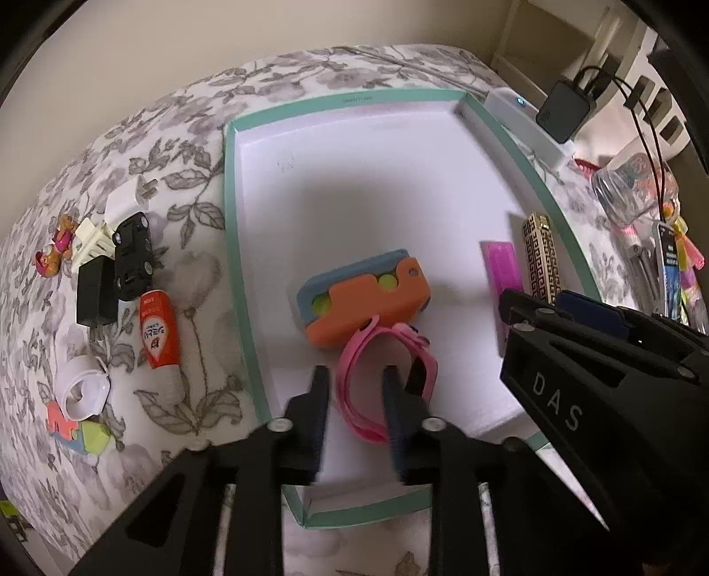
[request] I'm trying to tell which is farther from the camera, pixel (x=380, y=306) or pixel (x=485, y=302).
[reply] pixel (x=485, y=302)
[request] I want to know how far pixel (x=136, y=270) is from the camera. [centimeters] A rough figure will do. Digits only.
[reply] 15
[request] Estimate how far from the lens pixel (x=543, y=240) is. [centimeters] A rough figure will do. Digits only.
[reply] 15
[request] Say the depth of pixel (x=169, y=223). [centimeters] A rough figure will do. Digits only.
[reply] 18
